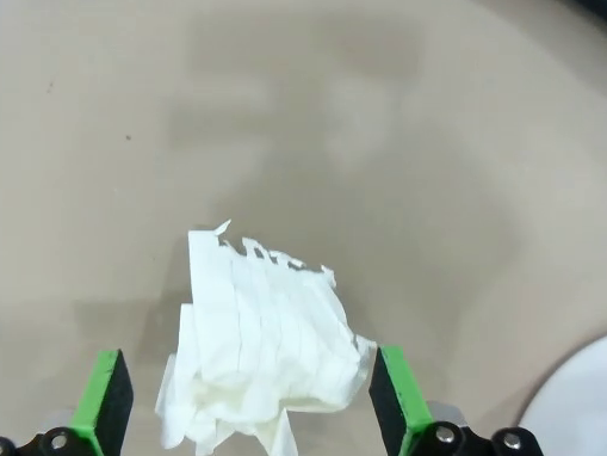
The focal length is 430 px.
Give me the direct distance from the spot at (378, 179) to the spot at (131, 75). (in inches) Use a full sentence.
The actual distance between the spot at (378, 179) and the spot at (131, 75) is close to 3.6 in.

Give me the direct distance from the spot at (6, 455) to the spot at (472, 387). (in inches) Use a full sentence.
The actual distance between the spot at (6, 455) and the spot at (472, 387) is close to 7.0 in.

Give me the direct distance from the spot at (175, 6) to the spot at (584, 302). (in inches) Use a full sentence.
The actual distance between the spot at (175, 6) and the spot at (584, 302) is close to 8.0 in.

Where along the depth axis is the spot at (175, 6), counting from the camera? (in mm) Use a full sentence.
In this image, the depth of the spot at (175, 6) is roughly 128 mm.

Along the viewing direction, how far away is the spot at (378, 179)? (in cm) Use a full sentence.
From where the picture was taken, the spot at (378, 179) is about 14.7 cm away.

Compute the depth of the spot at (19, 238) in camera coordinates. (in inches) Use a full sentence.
From where the picture was taken, the spot at (19, 238) is about 5.8 in away.

